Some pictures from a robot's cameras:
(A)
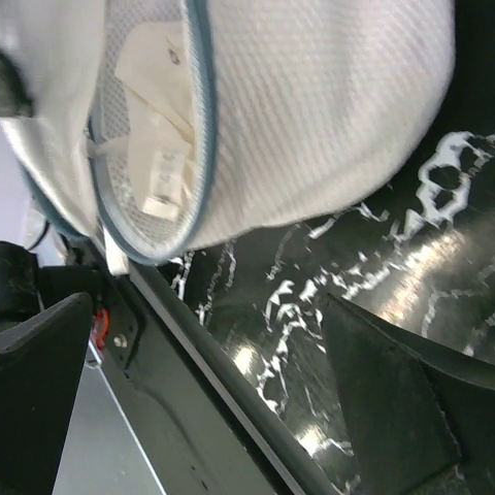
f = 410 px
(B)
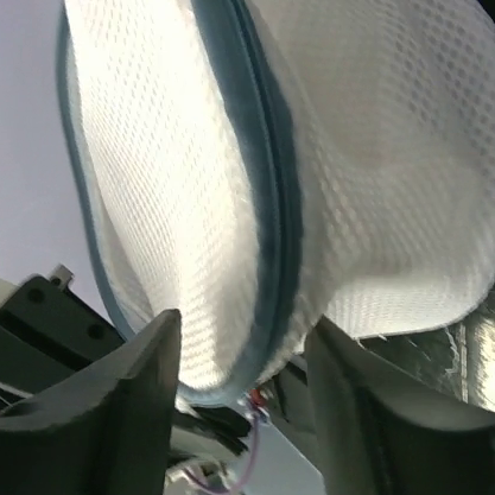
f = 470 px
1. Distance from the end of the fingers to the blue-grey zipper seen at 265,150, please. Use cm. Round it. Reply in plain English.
Distance from the claw tips to the blue-grey zipper seen at 265,150 is estimated at 6 cm.
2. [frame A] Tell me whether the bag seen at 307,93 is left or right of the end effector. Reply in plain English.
To reach the bag seen at 307,93, the hand has to go right.
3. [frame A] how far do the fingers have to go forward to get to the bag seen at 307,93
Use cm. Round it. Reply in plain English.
The remaining forward travel before the fingers are even with the bag seen at 307,93 is 6 cm.
